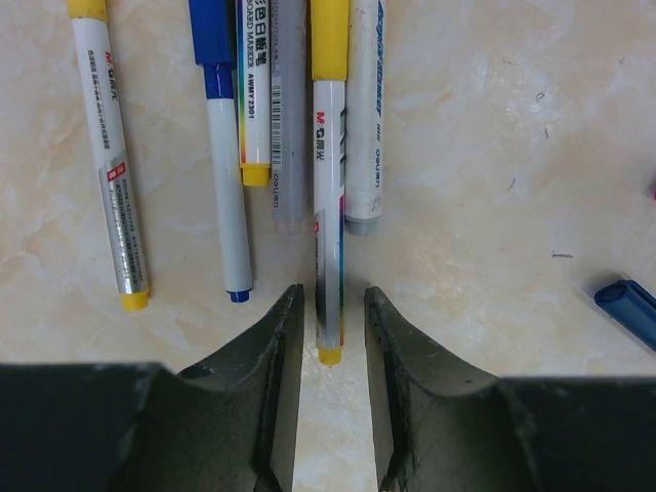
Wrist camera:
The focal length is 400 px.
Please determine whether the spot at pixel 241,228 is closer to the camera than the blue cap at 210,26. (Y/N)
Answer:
N.
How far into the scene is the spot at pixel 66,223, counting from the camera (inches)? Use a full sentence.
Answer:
The z-distance from the camera to the spot at pixel 66,223 is 6.0 inches.
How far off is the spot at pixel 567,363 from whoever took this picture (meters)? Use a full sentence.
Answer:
From the lens, the spot at pixel 567,363 is about 0.153 meters away.
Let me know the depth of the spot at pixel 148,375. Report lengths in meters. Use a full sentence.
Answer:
In this image, the depth of the spot at pixel 148,375 is roughly 0.034 meters.
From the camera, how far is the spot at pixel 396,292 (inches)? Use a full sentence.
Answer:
The camera is separated from the spot at pixel 396,292 by 5.9 inches.
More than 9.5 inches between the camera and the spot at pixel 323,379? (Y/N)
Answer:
N.
